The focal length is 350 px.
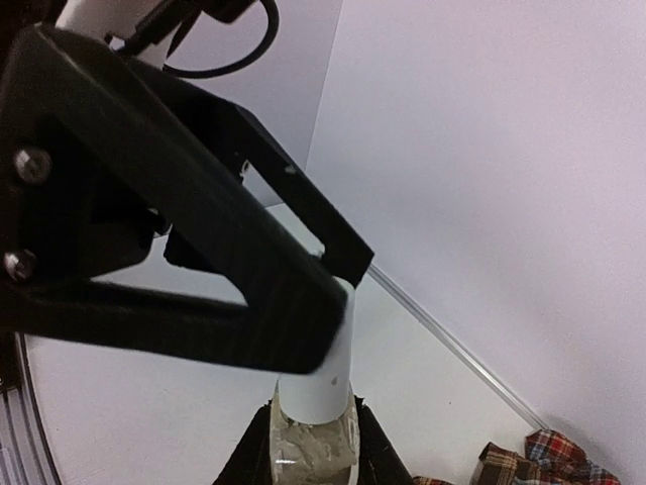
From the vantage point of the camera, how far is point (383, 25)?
61.8cm

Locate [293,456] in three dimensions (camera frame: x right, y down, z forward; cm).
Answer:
(-0.5, 4.8, 6.8)

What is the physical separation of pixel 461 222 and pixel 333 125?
39.0cm

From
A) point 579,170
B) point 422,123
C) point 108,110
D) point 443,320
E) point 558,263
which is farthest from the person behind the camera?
point 443,320

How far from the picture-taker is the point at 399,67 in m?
0.625

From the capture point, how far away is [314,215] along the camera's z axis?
0.356ft

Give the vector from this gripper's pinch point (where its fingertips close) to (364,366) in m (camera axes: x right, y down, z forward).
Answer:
(0.085, 0.166, 0.490)

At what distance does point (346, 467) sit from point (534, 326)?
0.626 metres

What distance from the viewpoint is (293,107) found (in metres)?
0.786

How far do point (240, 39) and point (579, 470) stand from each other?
1.003m

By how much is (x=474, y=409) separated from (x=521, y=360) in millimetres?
138

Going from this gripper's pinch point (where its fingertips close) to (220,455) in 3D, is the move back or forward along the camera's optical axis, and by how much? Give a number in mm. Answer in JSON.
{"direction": "forward", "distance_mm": 317}

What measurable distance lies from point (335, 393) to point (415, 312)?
0.692 m

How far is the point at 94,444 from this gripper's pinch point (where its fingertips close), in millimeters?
476

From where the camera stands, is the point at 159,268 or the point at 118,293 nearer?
the point at 118,293

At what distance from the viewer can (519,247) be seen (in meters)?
0.539

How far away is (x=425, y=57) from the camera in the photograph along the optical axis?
574 millimetres

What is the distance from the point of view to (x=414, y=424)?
50.5 centimetres

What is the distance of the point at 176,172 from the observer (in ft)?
0.170

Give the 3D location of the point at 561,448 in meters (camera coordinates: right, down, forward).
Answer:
(0.427, 0.355, 0.425)

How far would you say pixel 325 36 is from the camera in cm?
70.8

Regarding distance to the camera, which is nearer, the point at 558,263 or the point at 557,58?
the point at 557,58

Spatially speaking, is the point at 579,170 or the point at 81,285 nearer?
the point at 81,285

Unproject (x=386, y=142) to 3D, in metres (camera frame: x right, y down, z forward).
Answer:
(0.150, -0.212, 0.709)

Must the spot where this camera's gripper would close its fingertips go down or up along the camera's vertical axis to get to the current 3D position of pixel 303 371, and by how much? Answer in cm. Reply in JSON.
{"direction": "up", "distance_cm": 2.8}

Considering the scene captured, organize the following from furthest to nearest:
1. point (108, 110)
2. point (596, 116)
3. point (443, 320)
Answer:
point (443, 320) → point (596, 116) → point (108, 110)

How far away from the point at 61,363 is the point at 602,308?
2.937ft
